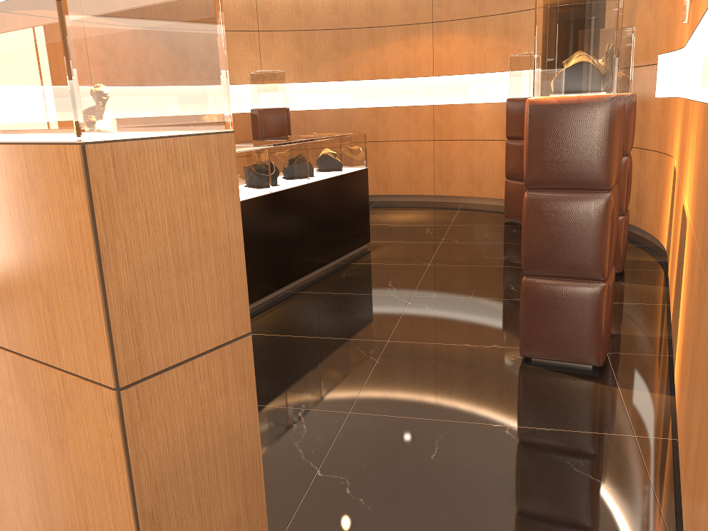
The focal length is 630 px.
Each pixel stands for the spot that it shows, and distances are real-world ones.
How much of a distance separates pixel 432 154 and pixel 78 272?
8589 mm

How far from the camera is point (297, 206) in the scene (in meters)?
5.37

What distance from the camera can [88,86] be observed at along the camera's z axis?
121 centimetres

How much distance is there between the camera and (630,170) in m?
5.16

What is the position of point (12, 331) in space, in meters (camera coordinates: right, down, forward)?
(-0.84, 0.16, 1.56)

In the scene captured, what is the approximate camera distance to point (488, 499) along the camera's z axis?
96.2 inches

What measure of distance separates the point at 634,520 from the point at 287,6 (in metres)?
8.67

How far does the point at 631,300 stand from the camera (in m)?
4.73

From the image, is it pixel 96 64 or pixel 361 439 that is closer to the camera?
pixel 96 64

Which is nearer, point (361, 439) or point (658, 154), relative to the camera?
point (361, 439)

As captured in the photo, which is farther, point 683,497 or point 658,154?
point 658,154

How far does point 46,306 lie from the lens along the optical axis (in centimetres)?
143

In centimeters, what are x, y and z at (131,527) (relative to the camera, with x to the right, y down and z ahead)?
(-50, 59, 143)

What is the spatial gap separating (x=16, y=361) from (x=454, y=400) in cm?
221

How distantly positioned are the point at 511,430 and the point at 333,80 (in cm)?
762

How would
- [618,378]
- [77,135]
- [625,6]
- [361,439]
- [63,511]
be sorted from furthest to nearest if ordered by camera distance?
1. [625,6]
2. [618,378]
3. [361,439]
4. [63,511]
5. [77,135]

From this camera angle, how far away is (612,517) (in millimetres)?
2314

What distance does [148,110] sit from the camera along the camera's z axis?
4.36ft

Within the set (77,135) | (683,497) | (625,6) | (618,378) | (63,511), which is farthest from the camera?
(625,6)

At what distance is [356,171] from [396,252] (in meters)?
0.93

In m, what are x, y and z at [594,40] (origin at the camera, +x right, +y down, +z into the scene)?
(1.20, -1.12, 3.16)

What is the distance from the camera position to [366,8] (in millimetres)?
9313

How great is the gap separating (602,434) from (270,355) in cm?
199
